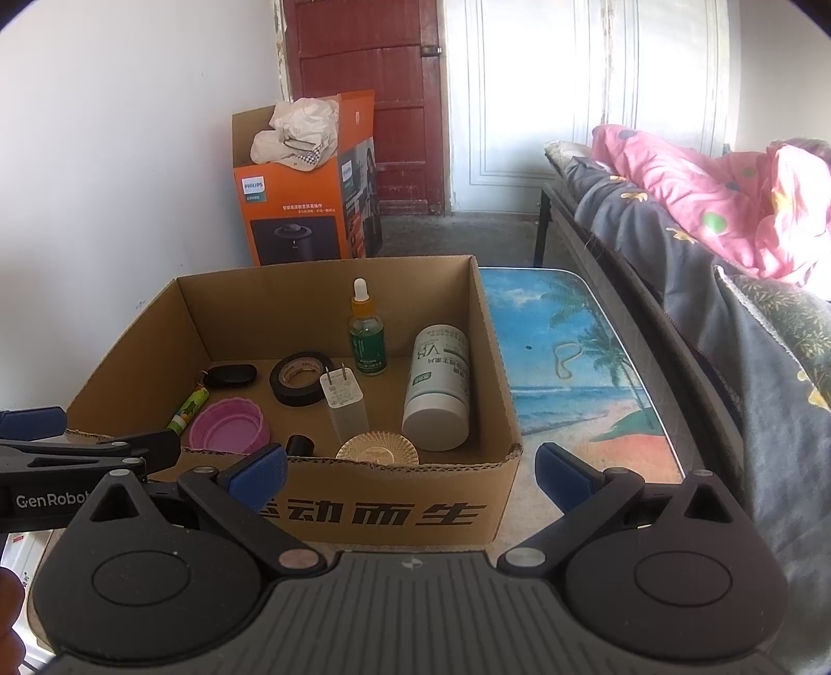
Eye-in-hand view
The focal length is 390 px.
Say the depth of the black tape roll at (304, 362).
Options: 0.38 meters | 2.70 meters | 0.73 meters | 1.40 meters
0.38 meters
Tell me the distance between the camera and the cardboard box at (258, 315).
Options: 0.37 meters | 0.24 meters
0.37 meters
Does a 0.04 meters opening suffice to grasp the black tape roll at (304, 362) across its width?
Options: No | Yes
No
